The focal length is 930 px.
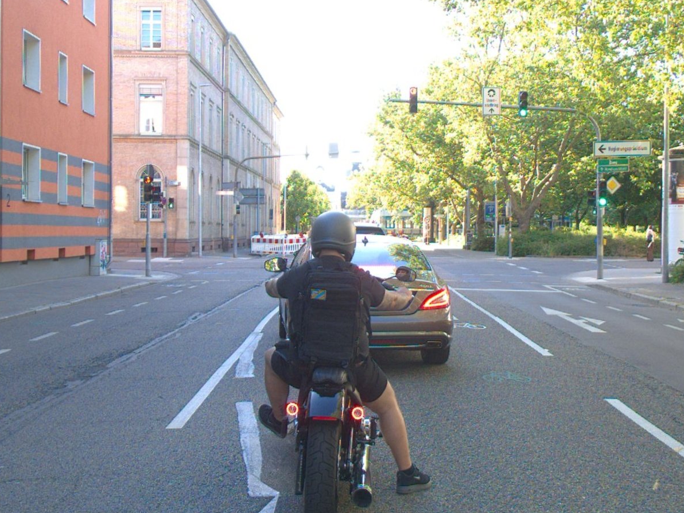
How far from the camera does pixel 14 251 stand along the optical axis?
2286cm

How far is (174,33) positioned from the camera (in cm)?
4824

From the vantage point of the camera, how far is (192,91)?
50.1m

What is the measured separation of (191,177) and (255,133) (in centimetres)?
2531

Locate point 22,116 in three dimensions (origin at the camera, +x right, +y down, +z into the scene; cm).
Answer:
(-795, -332, 2333)

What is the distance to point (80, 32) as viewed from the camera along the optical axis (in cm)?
2791

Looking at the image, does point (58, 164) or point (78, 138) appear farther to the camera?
point (78, 138)

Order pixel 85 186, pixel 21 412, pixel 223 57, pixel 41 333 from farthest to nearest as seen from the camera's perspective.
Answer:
pixel 223 57 > pixel 85 186 > pixel 41 333 > pixel 21 412

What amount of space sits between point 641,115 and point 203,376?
45.0 metres

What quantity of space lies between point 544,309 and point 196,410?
11.8 metres

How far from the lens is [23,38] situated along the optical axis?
23.3m

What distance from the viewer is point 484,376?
9.79m

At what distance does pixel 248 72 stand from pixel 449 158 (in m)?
16.8

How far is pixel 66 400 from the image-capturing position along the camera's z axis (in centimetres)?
877

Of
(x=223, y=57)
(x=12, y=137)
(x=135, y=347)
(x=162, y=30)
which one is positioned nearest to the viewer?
(x=135, y=347)

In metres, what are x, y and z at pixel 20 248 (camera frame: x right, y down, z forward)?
(-7.98, -0.20, 23.35)

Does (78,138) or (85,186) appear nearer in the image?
(78,138)

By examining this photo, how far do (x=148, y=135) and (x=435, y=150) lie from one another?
27.7 m

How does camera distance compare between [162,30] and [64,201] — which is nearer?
[64,201]

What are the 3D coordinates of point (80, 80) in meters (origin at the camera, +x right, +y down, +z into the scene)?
(-7.84, -5.04, 28.00)

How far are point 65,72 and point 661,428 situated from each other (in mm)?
23137

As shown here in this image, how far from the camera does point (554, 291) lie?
23942 millimetres

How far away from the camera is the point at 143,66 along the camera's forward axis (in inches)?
1903
